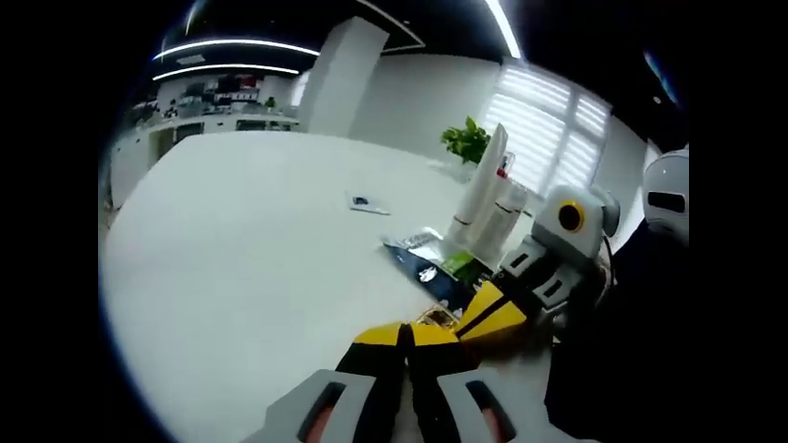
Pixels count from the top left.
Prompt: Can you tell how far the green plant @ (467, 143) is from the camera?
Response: approx. 93.2cm

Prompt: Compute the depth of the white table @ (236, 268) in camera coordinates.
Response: approx. 11.4cm

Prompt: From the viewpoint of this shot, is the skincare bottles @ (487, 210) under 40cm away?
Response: yes

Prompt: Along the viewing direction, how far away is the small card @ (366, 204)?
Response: approx. 30.1cm

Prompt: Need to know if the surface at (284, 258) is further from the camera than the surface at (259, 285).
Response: yes

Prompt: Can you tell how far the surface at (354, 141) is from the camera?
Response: approx. 101.8cm

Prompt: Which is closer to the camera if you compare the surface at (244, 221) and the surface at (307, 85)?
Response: the surface at (244, 221)

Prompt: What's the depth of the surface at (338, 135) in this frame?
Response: approx. 252.4cm

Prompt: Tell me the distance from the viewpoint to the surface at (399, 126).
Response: approx. 285.1cm

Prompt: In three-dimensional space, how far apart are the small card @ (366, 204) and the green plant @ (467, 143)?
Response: approx. 87.0cm

